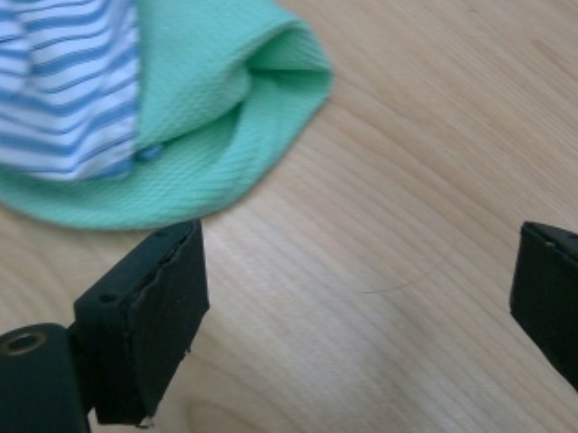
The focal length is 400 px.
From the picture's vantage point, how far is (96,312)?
2.48 inches

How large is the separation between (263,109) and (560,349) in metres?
0.121

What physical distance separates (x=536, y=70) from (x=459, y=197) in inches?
3.48

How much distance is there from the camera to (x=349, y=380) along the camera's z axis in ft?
0.403

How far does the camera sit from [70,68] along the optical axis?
0.448ft

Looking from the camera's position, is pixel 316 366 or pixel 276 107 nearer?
pixel 316 366

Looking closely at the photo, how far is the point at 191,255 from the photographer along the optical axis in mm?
91

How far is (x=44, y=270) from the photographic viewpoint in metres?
0.131

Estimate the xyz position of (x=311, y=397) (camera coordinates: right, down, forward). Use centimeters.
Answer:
(0.7, 5.5, 12.0)

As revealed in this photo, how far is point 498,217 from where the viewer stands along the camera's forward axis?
150 millimetres

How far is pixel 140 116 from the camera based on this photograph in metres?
0.138

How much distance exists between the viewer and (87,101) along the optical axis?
135mm

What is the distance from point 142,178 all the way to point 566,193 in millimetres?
167

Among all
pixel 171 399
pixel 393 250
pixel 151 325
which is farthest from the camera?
pixel 393 250

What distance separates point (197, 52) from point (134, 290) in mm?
103

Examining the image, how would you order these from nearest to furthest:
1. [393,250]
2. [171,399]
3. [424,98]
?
[171,399] → [393,250] → [424,98]

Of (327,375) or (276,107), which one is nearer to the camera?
(327,375)

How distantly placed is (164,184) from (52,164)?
0.033 meters

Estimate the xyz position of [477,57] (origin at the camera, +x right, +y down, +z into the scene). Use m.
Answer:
(0.091, -0.076, 0.183)

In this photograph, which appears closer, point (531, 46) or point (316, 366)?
point (316, 366)

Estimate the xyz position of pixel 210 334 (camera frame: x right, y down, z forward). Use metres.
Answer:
(-0.024, 0.037, 0.126)

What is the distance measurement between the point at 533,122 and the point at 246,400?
0.539 feet

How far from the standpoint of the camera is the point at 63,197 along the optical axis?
0.451ft
